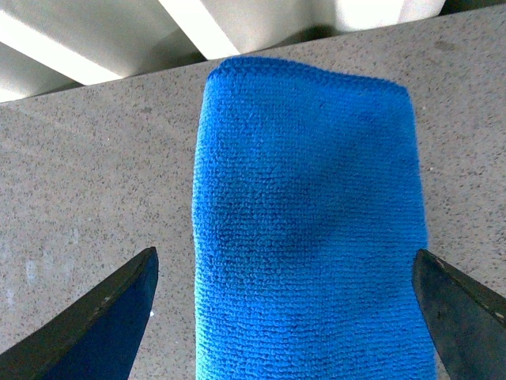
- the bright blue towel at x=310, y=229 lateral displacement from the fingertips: Right by 0.016 meters.
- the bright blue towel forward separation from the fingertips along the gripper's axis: 0.034 meters.
